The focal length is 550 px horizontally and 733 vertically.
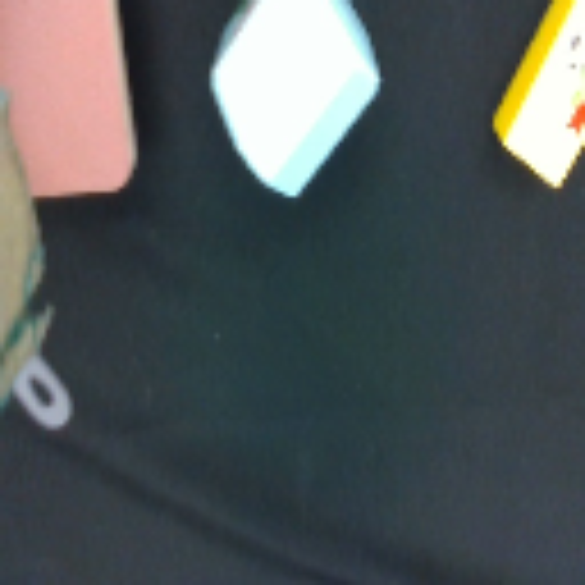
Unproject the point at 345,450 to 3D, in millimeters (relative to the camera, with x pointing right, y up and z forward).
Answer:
(34, -73, 355)

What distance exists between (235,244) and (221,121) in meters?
0.051

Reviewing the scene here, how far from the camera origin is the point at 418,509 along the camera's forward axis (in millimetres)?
371

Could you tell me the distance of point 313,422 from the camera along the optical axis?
347mm

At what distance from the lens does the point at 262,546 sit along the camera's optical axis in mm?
382

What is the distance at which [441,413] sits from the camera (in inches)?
13.59

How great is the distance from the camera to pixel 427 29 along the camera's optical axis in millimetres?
269

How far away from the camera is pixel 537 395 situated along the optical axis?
0.341 m

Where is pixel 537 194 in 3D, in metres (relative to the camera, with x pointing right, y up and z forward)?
(0.130, 0.041, 0.297)

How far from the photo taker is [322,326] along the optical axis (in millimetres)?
324

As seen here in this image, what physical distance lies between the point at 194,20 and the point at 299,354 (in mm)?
149

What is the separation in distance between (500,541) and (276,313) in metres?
0.200

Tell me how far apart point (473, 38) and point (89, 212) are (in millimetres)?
207

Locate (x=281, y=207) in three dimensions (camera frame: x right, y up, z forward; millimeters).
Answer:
(-6, 36, 300)

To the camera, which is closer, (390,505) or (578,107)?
(578,107)

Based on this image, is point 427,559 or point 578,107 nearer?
point 578,107

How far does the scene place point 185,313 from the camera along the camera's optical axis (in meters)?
0.321

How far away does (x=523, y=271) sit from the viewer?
1.025 feet

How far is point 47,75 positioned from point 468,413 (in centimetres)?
27.0

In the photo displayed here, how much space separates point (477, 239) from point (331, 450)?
13.2 centimetres
